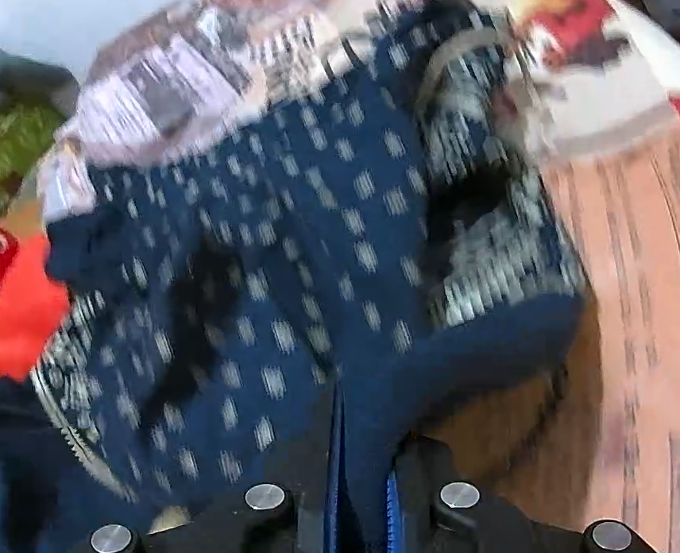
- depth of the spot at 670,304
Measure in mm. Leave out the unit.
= 206
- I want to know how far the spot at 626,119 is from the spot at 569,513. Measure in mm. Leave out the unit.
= 277
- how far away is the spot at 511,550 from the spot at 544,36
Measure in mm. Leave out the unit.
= 483
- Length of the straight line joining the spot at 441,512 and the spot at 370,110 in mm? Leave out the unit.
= 278
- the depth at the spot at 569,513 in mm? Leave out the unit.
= 180
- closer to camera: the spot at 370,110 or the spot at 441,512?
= spot at 441,512
